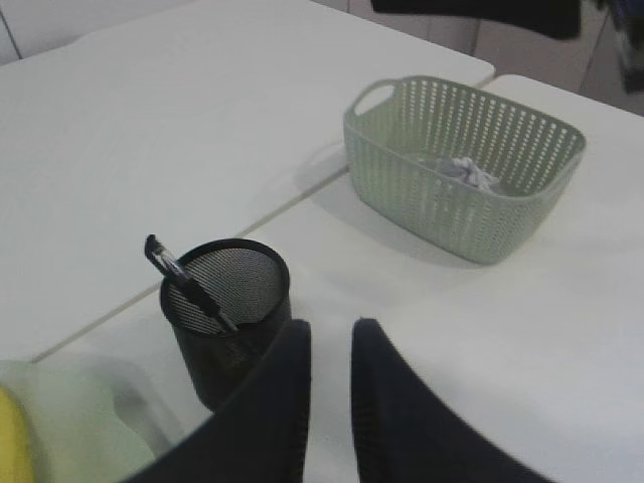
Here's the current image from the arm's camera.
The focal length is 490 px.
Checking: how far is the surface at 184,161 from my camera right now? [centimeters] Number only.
60.1
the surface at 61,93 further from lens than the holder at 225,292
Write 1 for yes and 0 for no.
1
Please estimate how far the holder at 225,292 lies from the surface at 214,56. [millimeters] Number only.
569
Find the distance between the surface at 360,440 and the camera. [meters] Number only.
0.103
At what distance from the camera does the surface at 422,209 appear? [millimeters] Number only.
459
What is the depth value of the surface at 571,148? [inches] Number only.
18.7
